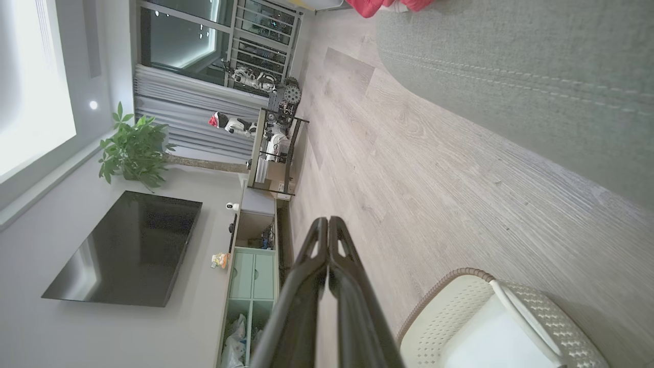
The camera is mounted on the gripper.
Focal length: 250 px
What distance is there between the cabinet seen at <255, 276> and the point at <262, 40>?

~3.32 meters

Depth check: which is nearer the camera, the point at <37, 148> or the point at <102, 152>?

the point at <37, 148>

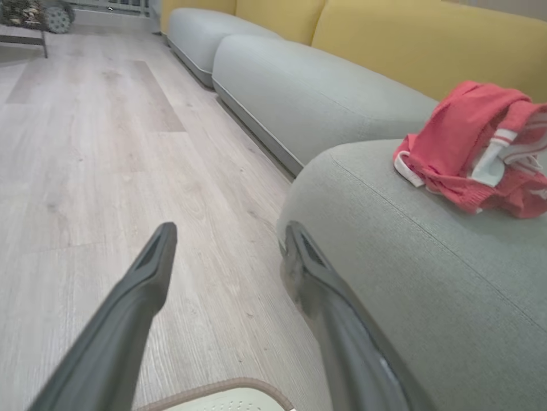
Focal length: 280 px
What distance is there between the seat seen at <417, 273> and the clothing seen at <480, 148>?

~0.19 meters

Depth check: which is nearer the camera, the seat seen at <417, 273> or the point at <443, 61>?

the seat seen at <417, 273>

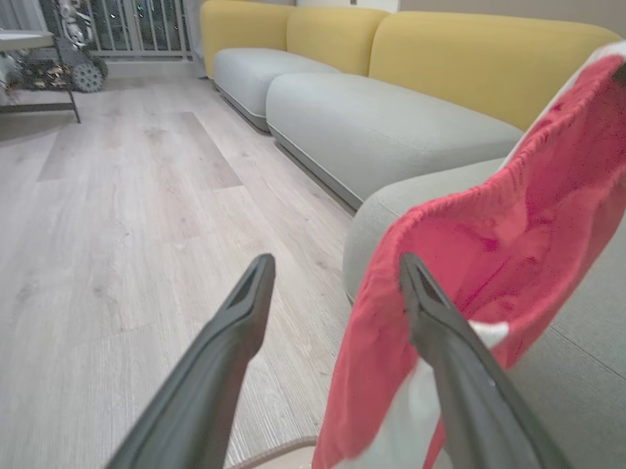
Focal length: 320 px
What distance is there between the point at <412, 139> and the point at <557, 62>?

~0.58 meters

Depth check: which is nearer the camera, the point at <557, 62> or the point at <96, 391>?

the point at <96, 391>

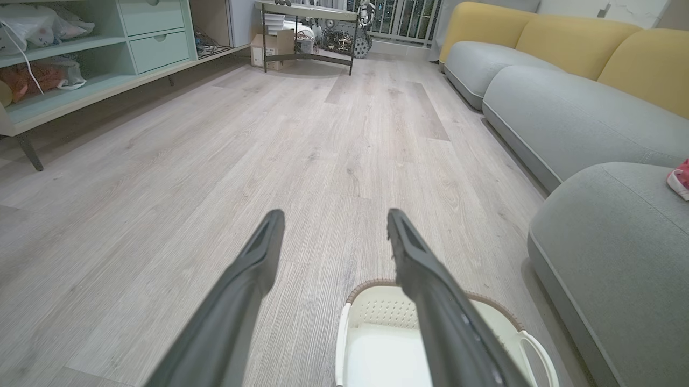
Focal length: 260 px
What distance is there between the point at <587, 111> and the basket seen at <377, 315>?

~1.05 meters

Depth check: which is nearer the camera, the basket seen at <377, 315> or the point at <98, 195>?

the basket seen at <377, 315>

